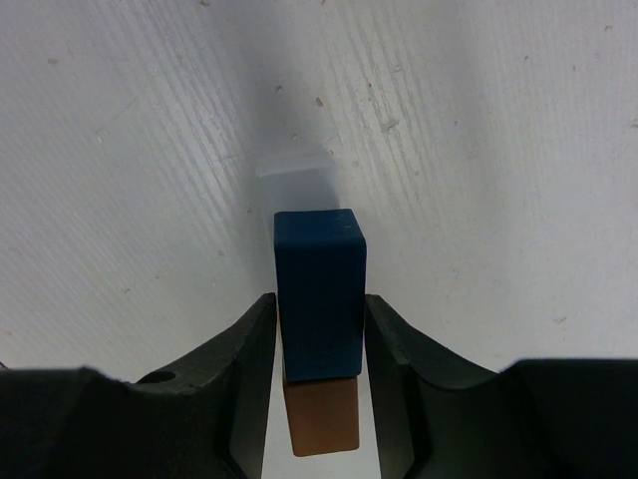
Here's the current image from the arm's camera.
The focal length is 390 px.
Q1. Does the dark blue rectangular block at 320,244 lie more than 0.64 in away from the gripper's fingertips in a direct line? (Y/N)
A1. Y

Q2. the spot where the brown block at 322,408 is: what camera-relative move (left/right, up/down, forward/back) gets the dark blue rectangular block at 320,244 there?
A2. 0.0 in right, then 2.5 in down, then 1.1 in forward

